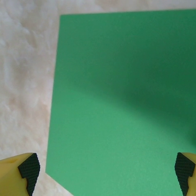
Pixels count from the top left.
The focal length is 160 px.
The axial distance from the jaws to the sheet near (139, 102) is 0.044 m.
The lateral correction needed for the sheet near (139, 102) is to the right.
